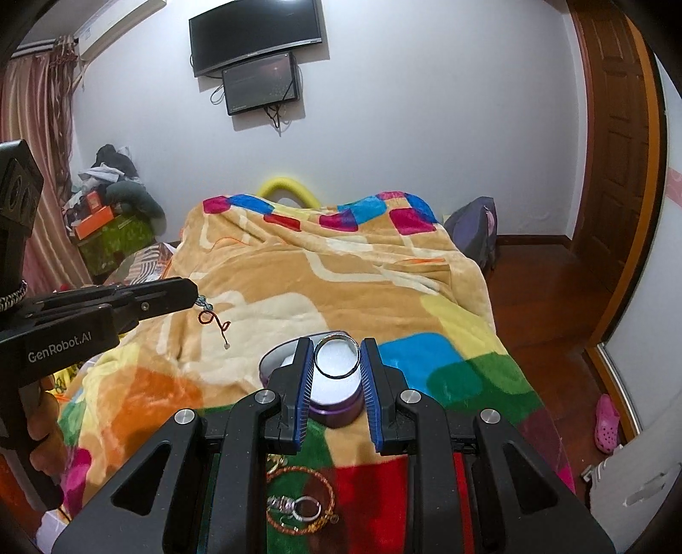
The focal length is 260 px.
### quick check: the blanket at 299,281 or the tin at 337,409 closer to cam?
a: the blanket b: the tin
b

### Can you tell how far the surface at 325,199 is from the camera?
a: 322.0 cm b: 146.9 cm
b

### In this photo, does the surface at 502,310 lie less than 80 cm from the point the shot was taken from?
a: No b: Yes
a

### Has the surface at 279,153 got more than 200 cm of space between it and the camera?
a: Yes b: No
b

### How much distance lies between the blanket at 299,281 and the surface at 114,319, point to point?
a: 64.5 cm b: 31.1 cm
b

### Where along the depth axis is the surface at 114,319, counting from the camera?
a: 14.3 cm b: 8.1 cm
b

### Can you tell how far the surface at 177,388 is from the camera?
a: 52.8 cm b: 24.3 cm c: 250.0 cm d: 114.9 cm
b

